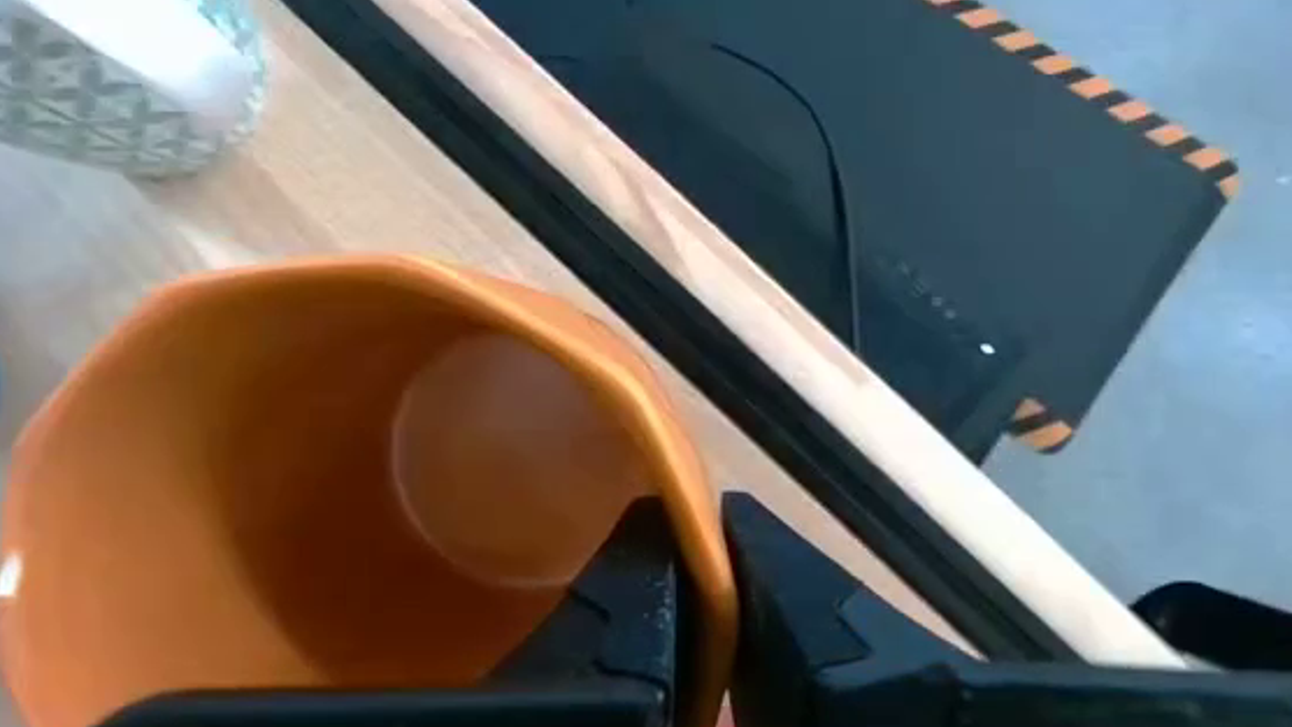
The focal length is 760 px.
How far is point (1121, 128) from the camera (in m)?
1.05
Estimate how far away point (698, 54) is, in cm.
63.8
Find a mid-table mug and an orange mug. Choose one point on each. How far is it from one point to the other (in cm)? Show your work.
Mid-table mug: at (98, 73), depth ≈ 14.6 cm
Orange mug: at (345, 449), depth ≈ 14.5 cm
Difference across the image ≈ 8.8 cm
Depth difference = 14.6 - 14.5 = 0.1 cm
Straight-line distance = sqrt(difference across the image^2 + depth difference^2) = sqrt(8.8^2 + 0.1^2) = 8.8 cm
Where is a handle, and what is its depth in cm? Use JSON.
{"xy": [128, 17], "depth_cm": 14.1}
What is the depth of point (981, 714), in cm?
3.8
